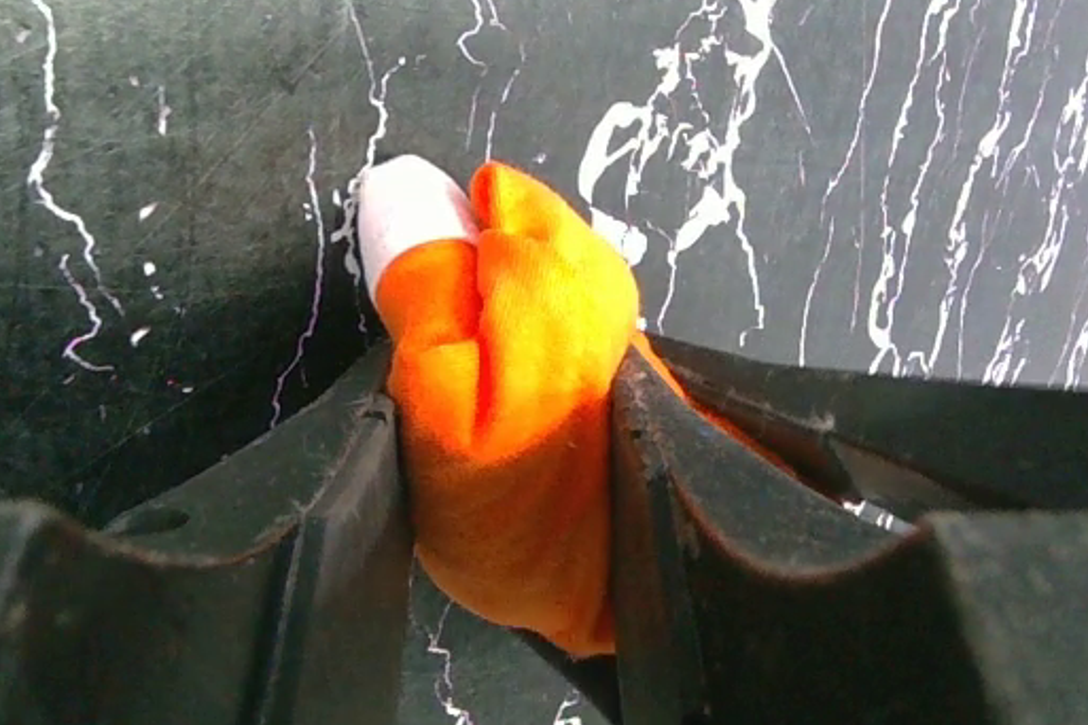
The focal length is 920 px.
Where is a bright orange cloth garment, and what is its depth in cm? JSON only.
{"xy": [510, 310], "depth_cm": 11.7}
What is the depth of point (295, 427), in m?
0.101
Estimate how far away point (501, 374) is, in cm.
11.3
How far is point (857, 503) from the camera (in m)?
0.140
